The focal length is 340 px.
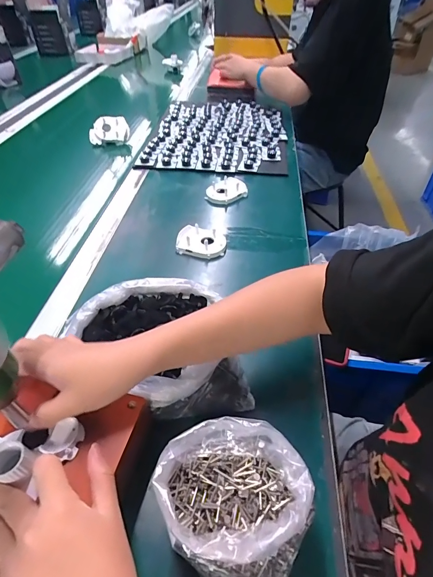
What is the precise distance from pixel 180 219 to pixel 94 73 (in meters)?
1.067

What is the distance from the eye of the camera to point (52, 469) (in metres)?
0.239

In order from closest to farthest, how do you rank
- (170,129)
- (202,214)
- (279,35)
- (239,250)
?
(239,250)
(202,214)
(170,129)
(279,35)

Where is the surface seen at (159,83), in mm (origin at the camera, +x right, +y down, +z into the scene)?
(-288, -1041, 1705)

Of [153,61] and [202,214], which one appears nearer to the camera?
[202,214]

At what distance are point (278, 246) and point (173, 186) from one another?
28.1cm

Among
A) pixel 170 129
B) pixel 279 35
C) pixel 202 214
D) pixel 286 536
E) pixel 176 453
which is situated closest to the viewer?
pixel 286 536

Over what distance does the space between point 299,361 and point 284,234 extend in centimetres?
26.6

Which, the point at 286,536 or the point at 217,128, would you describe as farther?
the point at 217,128

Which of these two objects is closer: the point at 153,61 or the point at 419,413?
the point at 419,413

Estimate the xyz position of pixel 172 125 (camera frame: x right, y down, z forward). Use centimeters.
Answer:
(-12.0, -44.5, 91.7)

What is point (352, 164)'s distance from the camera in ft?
3.736

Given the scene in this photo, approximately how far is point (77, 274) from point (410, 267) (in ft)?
1.560

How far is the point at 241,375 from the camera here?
385 millimetres

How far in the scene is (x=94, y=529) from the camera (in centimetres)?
22.2

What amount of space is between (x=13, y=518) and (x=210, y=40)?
5.480 ft

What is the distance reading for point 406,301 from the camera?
0.881ft

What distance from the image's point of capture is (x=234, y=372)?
0.373 metres

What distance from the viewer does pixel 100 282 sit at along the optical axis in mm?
529

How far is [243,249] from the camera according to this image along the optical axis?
578 mm

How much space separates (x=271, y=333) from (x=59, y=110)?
139.6cm

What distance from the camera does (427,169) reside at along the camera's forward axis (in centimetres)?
204.5

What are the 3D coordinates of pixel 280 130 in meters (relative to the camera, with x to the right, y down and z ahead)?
(0.173, -0.427, 0.907)
